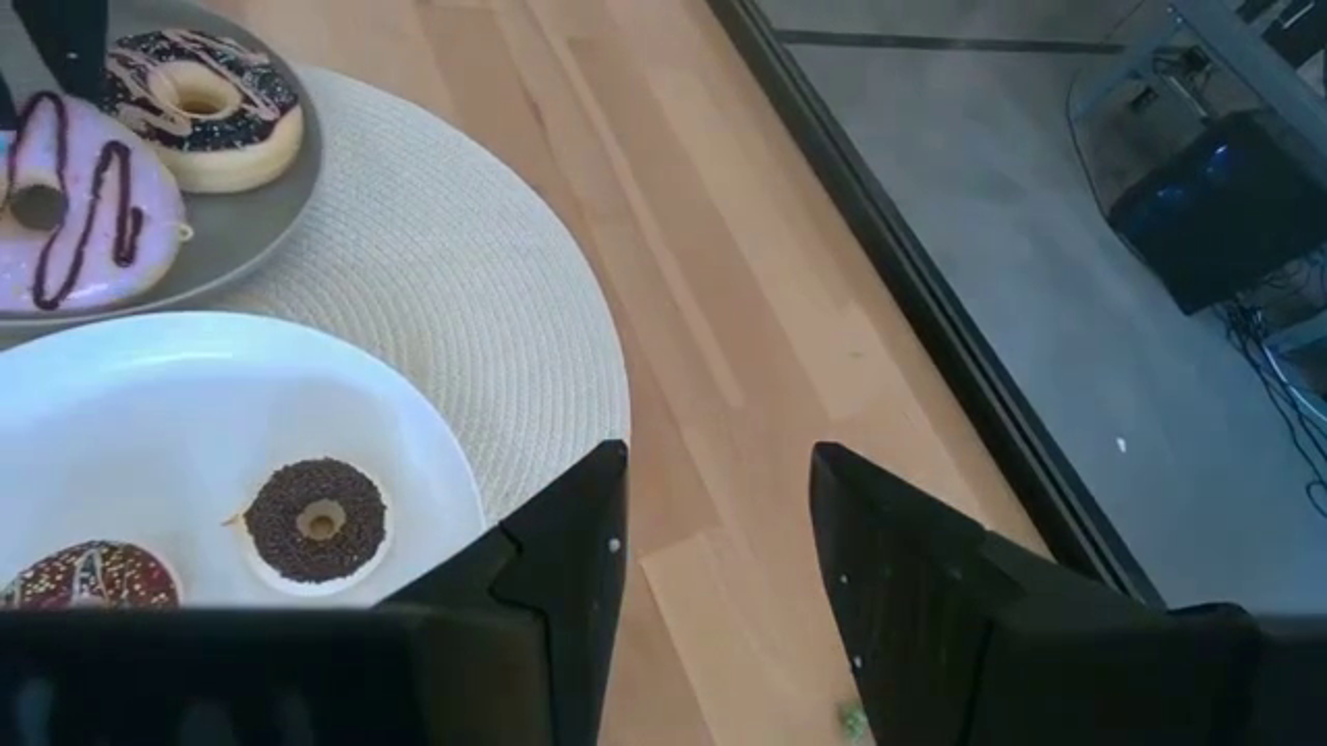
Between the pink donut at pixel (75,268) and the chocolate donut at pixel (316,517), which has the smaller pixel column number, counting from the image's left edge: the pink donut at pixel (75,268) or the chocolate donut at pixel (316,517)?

The pink donut.

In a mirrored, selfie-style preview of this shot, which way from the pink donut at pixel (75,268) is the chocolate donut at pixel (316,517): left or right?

Left.

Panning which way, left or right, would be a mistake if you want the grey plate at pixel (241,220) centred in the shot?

Right.

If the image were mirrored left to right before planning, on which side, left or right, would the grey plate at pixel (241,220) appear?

Right.

